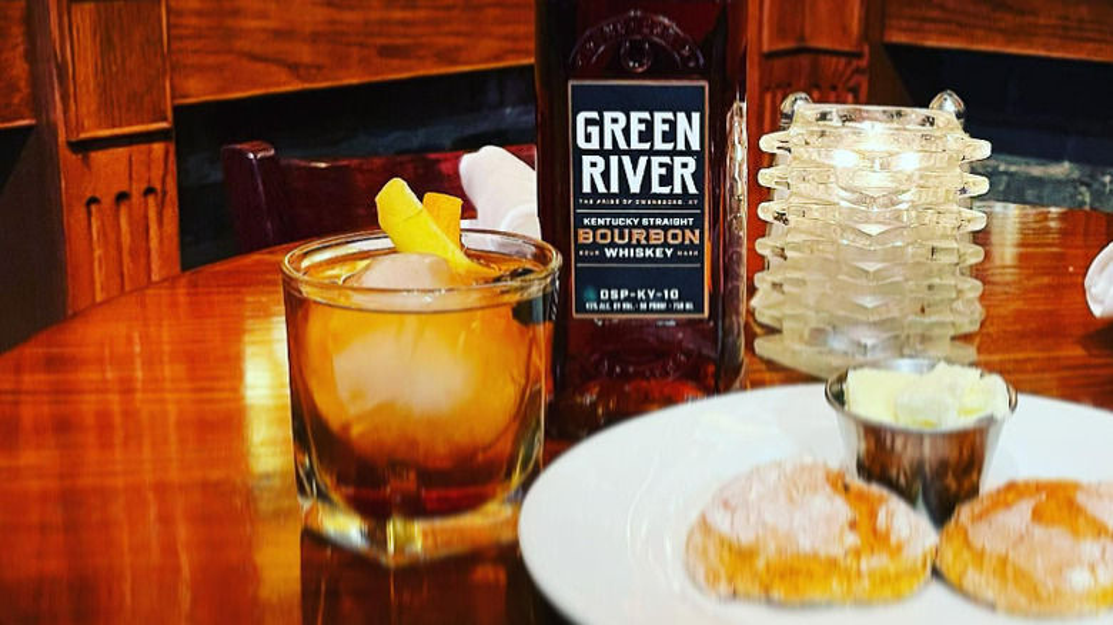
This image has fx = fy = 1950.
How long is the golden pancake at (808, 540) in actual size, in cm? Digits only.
7.1
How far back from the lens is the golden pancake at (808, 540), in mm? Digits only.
562
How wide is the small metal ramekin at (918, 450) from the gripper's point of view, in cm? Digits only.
5.5
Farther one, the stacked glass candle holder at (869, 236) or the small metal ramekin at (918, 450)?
stacked glass candle holder
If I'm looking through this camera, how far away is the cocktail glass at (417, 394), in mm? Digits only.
613
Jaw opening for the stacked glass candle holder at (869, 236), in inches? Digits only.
3.8
